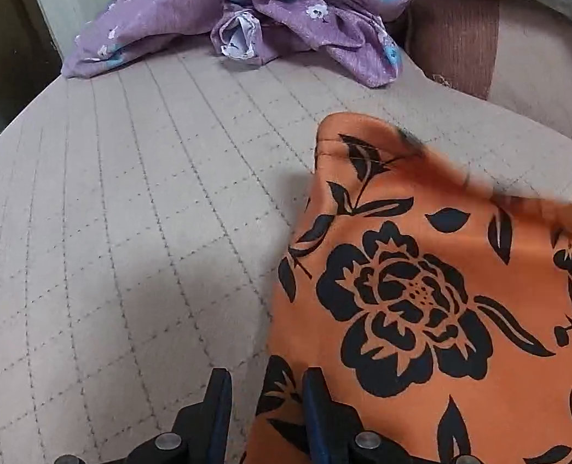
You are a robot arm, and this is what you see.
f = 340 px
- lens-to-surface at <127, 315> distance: 0.163 m.
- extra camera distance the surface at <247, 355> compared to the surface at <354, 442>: 0.080 m.
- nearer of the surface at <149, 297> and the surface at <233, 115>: The surface at <149, 297>.
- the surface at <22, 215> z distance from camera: 0.220 m.
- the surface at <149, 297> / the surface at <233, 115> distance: 0.170 m.
